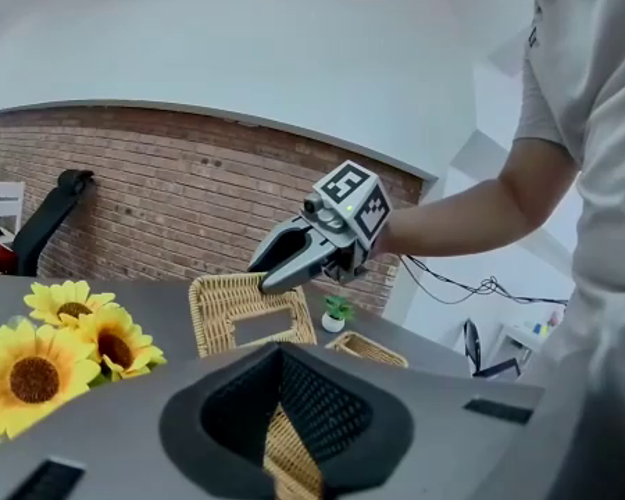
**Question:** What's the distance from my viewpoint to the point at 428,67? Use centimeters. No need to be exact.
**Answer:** 87 cm.

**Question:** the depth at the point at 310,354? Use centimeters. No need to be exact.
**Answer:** Somewhere near 10 cm.

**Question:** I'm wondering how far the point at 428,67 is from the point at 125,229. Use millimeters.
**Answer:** Around 1922 mm.

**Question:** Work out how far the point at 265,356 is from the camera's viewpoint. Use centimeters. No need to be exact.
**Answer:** It's about 10 cm away.

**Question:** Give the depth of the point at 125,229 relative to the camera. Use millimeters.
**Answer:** 894 mm.

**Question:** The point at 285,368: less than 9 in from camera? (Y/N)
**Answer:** Y

